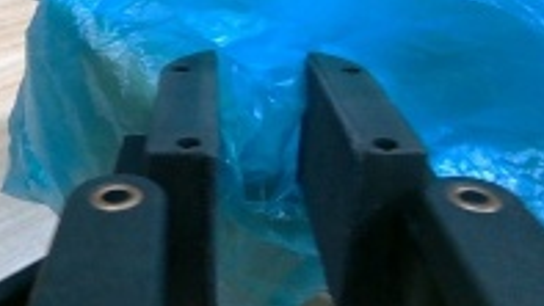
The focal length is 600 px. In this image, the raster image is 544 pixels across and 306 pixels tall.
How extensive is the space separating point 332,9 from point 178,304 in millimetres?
72

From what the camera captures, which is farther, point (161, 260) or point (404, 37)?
point (404, 37)

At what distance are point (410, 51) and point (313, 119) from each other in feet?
0.137

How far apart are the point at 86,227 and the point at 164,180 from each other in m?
0.013

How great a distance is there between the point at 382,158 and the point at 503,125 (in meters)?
0.070

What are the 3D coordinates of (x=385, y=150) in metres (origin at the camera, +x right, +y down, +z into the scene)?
(0.015, -0.001, 0.081)

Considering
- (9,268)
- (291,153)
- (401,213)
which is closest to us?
(401,213)

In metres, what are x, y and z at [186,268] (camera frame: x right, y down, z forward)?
(-0.012, 0.015, 0.081)

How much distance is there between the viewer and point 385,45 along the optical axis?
0.129m

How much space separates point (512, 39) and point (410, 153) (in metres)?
0.066

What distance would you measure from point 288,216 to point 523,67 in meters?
0.063

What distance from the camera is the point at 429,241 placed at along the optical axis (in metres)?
0.074

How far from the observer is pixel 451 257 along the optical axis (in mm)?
68

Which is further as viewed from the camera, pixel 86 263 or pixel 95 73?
pixel 95 73

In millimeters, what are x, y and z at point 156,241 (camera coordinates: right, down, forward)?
(-12, 9, 64)

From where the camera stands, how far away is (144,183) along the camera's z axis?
0.072 m

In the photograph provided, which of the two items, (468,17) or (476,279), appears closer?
(476,279)

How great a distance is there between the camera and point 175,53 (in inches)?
4.26

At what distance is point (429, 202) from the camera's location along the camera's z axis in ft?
0.247

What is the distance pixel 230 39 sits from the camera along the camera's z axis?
0.116 m

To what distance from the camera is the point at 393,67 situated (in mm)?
130

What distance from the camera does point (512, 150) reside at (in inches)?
5.44

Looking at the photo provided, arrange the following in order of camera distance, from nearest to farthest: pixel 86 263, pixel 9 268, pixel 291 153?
pixel 86 263
pixel 291 153
pixel 9 268
